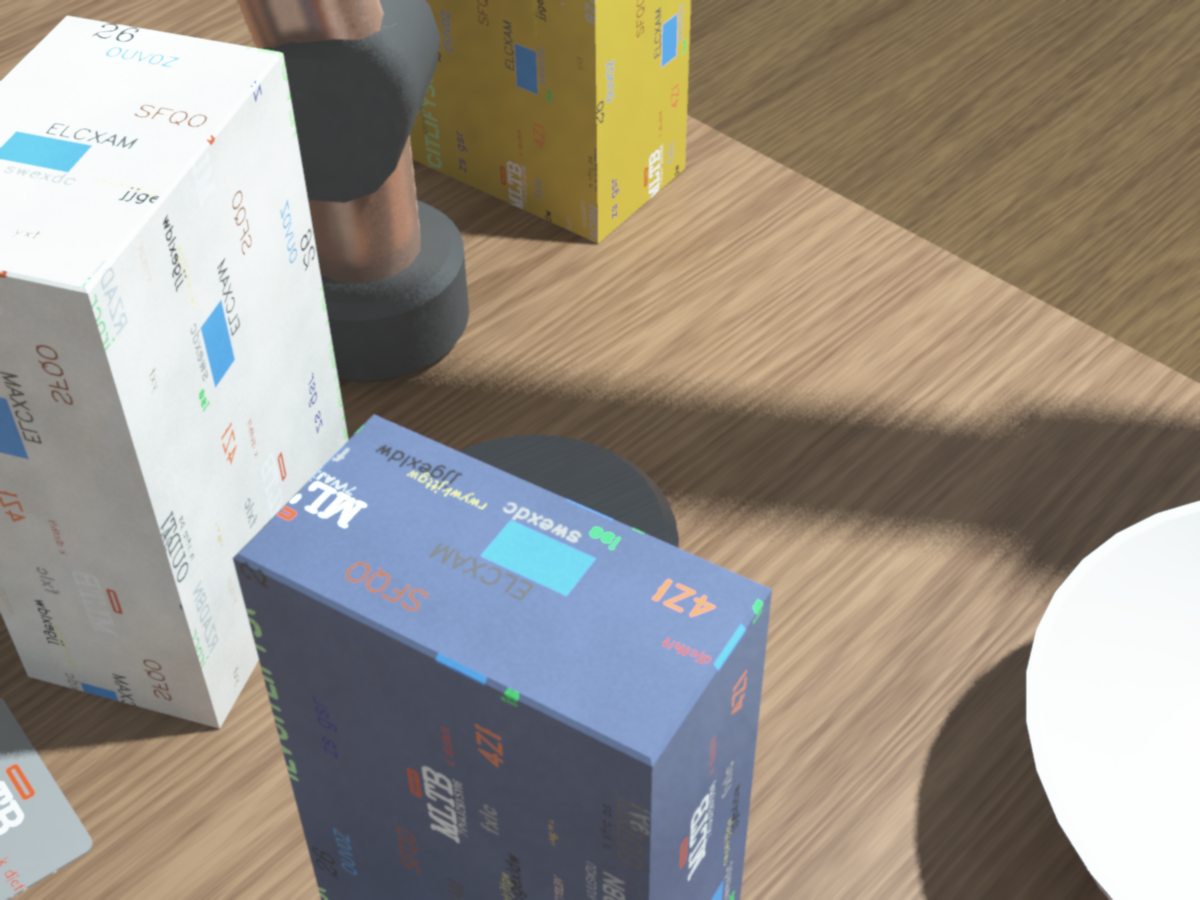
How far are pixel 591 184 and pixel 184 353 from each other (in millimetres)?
233

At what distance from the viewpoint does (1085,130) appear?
191.4cm

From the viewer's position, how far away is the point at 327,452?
0.50m

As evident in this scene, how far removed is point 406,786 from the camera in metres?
0.29

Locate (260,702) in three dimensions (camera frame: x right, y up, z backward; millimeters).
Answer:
(-97, -72, -469)

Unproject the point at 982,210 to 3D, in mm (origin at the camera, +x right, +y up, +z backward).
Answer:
(421, 264, -1811)

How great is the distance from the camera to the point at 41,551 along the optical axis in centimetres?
42.6

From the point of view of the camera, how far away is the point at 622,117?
587mm

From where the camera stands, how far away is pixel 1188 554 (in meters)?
0.46

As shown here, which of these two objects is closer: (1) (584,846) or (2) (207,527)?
(1) (584,846)

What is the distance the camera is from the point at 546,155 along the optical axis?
0.60 metres

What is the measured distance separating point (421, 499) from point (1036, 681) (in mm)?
200

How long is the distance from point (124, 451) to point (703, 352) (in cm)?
24.0

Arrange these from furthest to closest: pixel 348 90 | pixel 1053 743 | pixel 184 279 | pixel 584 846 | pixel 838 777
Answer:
1. pixel 348 90
2. pixel 838 777
3. pixel 1053 743
4. pixel 184 279
5. pixel 584 846

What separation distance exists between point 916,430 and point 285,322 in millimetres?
215

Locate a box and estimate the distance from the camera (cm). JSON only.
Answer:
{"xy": [151, 357], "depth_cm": 38.0}

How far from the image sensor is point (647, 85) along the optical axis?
59.2 cm

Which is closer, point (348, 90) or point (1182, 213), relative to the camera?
point (348, 90)
